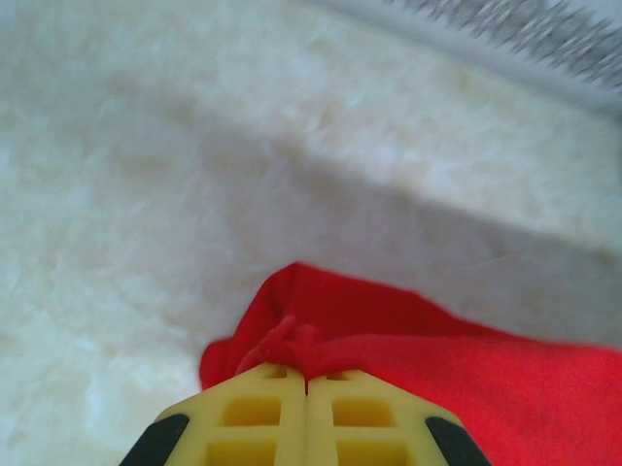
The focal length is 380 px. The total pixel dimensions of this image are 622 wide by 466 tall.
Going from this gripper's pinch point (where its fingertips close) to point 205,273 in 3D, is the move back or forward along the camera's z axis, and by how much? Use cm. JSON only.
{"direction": "forward", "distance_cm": 24.4}

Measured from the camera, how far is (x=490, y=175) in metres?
0.46

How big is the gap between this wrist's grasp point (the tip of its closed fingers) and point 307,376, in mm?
16

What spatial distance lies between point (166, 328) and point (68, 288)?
84 millimetres

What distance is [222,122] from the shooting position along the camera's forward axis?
0.39 m

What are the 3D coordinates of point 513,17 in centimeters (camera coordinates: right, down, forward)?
(24.7, -25.8, 44.7)

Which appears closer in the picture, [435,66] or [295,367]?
[295,367]

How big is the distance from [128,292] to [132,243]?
0.04 metres

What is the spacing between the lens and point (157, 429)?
0.06 metres

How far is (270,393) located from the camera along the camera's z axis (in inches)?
2.85

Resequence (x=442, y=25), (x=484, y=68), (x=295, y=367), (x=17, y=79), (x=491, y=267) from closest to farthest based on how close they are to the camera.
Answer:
(x=295, y=367)
(x=17, y=79)
(x=491, y=267)
(x=442, y=25)
(x=484, y=68)

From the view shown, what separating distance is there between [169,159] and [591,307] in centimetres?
49.6

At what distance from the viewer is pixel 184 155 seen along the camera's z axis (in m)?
0.36

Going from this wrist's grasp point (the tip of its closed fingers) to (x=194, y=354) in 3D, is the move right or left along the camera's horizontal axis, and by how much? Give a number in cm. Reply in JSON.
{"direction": "left", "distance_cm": 9.2}

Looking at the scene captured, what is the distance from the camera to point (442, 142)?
455mm

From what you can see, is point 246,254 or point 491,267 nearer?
point 246,254

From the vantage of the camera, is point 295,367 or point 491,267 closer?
point 295,367

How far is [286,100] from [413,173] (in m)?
0.16

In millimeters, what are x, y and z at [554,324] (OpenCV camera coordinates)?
(278, 99, 422)

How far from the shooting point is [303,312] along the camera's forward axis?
1.114 ft

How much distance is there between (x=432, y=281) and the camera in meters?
0.40

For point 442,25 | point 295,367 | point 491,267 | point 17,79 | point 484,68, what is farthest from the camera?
point 484,68

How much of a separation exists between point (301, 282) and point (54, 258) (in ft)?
0.68

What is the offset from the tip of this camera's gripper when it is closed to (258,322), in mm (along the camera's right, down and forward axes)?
(-41, 40, 236)

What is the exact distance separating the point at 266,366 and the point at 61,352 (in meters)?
0.28

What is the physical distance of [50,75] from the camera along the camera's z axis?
35.3cm

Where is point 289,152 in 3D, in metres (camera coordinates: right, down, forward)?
(-0.016, -0.086, 0.396)
